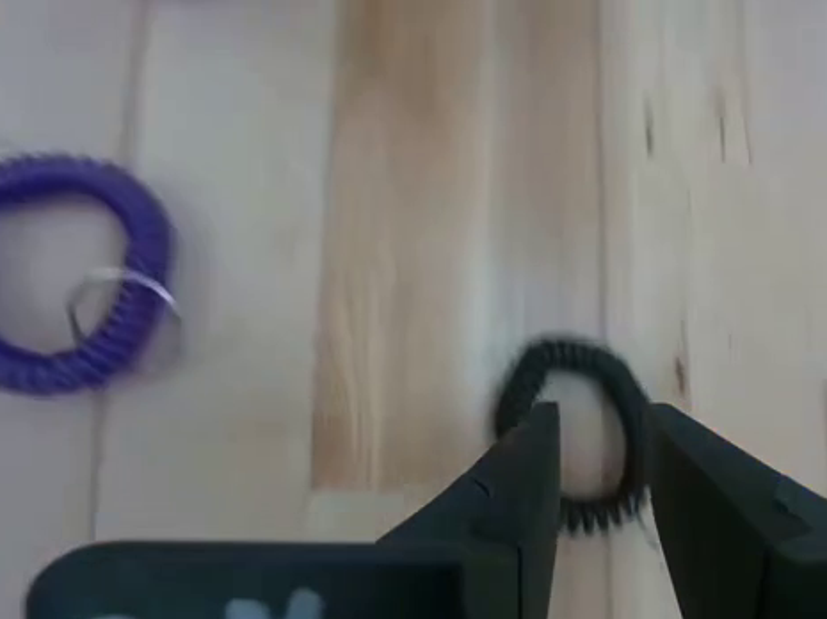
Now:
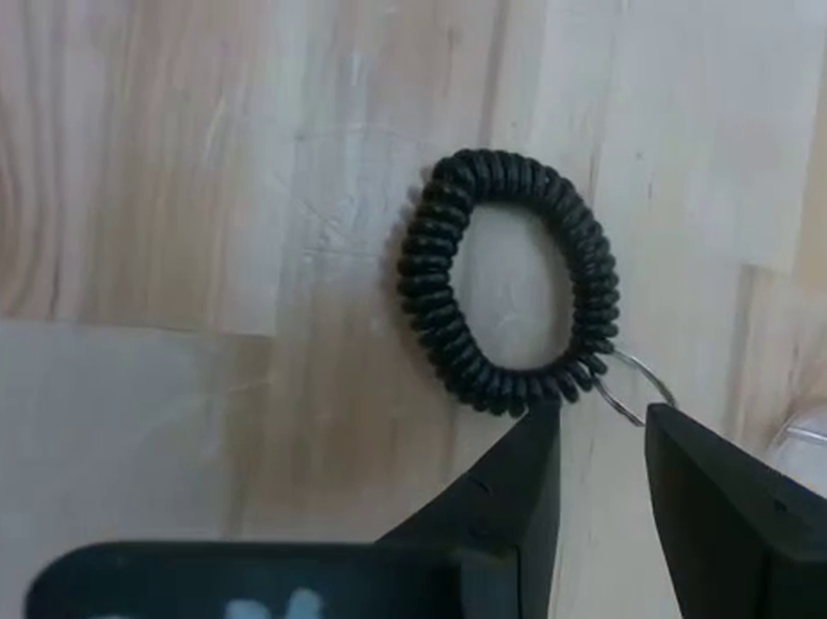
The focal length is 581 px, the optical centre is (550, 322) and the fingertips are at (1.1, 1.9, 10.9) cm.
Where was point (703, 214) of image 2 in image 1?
[779, 351]
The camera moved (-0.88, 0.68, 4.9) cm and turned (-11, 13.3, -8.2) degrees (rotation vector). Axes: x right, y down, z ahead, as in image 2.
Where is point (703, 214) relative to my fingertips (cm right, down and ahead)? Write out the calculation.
Match in image 1: (779, 351)
Lens distortion: small
Without the rotation = (779, 351) rotated by (11, -13.3, 8.2) degrees = (636, 262)
Disparity in x = 636 - 703 = -67 px
Pixels from centre = 636 - 550 = 86 px
Depth = (focal length × move right - pixels from centre × move ahead) / disparity = (581 × (-0.88) - 86 × 4.9) / (-67) = (-511.28 - 421.4) / (-67) = -932.68 / (-67) = 13.9 cm
Right of the camera = (x - centre x) × depth / focal length = (703 - 550) × 13.9 / 581 = 3.7 cm
Down from the camera = (y - centre y) × depth / focal length = (214 - 322) × 13.9 / 581 = -2.6 cm
Offset = (right, down, depth) - fingertips = (3.7, -2.6, 13.9) - (1.1, 1.9, 10.9) = (2.6, -4.5, 3.0) cm
Would the fingertips close on that exact spot? no
